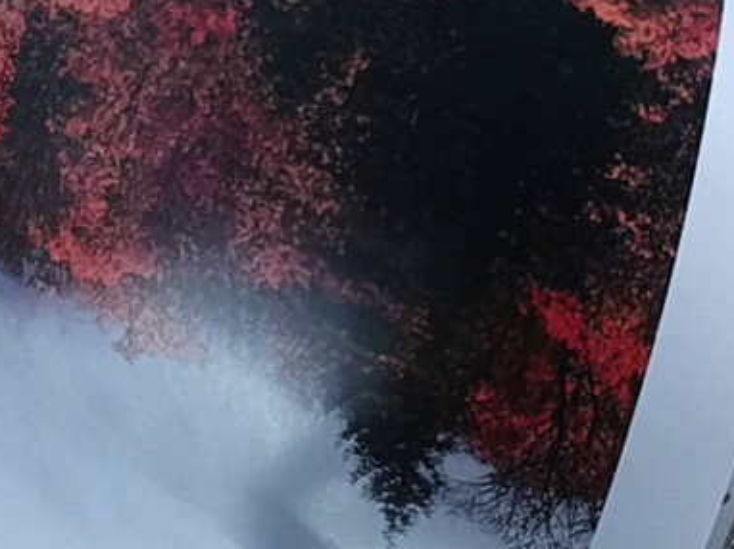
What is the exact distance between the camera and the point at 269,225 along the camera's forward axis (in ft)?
0.338

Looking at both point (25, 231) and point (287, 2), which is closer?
point (287, 2)

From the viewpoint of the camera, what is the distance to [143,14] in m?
0.105

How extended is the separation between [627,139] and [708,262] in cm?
2.1

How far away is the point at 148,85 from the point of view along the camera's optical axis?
10.7cm

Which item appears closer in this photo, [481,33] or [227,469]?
[481,33]

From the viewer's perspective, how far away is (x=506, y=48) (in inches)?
3.44

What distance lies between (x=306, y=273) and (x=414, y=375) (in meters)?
0.023

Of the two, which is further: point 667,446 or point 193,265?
point 193,265

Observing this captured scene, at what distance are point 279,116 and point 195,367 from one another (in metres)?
0.045

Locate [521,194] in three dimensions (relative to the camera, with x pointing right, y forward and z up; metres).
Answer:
(0.021, 0.089, 0.011)

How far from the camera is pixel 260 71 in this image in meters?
0.100

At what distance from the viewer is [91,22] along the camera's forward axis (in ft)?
0.357

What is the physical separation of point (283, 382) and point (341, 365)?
11 millimetres

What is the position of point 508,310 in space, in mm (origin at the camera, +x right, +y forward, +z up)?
(20, 91, -5)

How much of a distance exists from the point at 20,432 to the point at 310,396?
73 millimetres

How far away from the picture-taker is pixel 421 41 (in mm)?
91

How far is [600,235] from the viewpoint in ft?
0.280

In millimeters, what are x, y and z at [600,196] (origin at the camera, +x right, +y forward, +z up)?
(32, 85, 11)

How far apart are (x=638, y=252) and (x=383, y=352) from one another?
4.0 cm

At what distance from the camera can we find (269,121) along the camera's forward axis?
10.1 cm
